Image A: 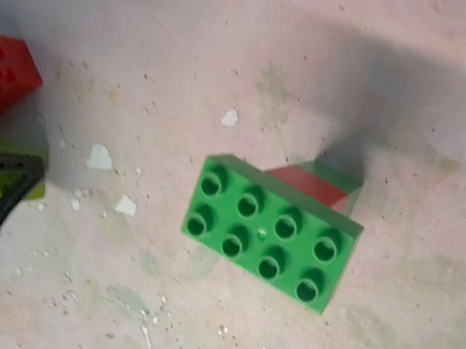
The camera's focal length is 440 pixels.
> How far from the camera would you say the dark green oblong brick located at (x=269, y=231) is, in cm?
It's 16.1cm away.
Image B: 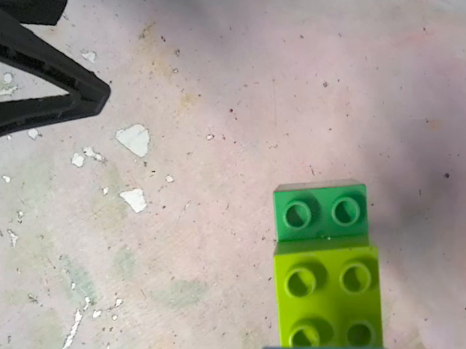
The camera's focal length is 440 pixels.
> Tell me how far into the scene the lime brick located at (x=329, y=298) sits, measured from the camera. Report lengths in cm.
Maybe 12.7cm.
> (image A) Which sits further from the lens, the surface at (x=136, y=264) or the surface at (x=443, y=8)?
Probably the surface at (x=136, y=264).
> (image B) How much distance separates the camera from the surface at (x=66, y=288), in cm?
Approximately 30.9cm.
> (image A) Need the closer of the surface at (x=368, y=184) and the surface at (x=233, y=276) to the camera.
the surface at (x=368, y=184)
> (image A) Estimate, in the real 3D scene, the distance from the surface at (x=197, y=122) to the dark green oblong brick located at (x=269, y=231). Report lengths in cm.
About 13.9cm apart.
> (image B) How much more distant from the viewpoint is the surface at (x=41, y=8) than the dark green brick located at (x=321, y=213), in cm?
by 9.3cm
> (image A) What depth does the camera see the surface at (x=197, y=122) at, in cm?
Depth: 28.7cm.
